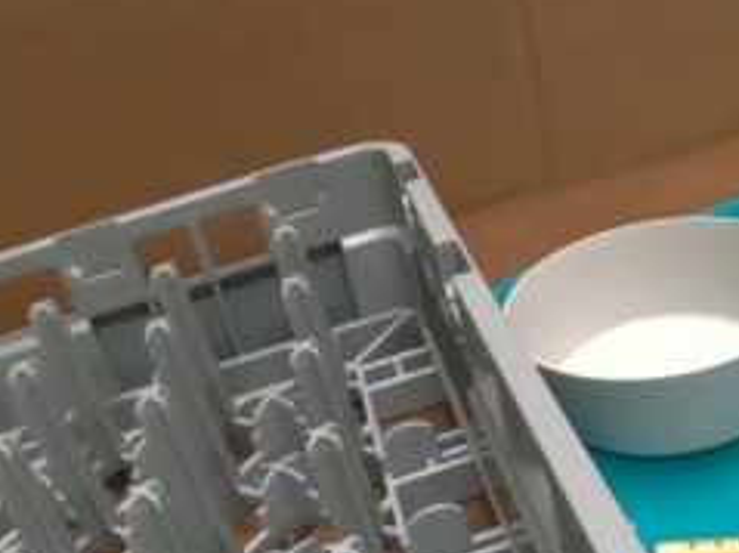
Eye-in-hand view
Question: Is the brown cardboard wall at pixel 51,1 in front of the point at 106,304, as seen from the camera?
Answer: No.

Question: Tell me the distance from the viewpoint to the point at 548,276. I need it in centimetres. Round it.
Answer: 43

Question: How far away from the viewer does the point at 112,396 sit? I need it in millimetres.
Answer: 490

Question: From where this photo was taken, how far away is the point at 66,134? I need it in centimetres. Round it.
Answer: 58

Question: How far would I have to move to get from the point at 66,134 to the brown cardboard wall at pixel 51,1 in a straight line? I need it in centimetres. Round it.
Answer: 7

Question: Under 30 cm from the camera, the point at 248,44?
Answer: No.

